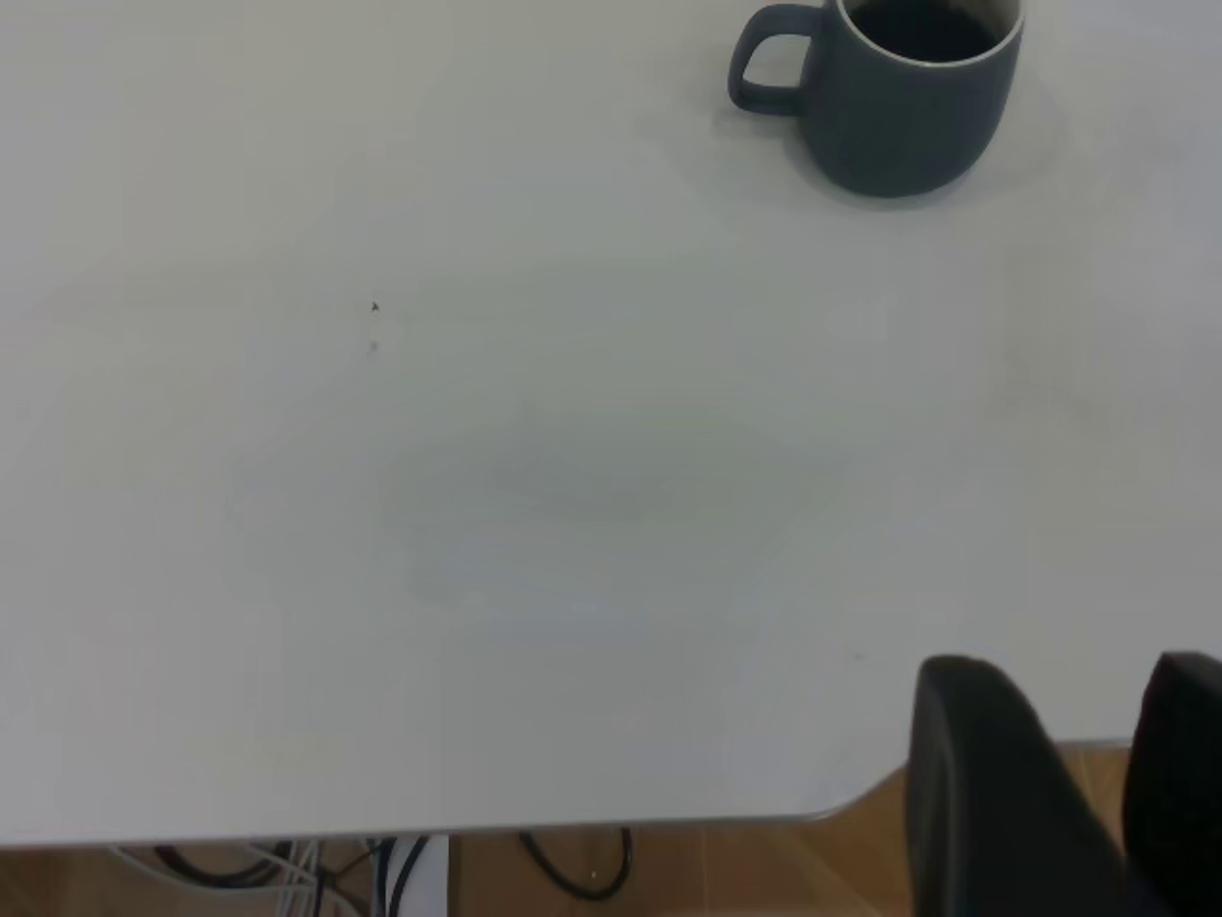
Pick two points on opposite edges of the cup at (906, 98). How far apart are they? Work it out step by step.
Real span: about 13.2 cm
Opposite edges: (732, 98), (1007, 98)
Span in pixels = 1007 - 732 = 275 px
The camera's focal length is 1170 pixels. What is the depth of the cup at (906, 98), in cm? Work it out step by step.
Depth = focal length * real span / span in pixels = 1170 * 13.2 / 275 = 56.2 cm
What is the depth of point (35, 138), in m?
0.593
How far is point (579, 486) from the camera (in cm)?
51.2
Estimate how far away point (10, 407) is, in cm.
53.1
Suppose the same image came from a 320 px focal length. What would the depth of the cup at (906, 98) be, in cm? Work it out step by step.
Depth = focal length * real span / span in pixels = 320 * 13.2 / 275 = 15.4 cm
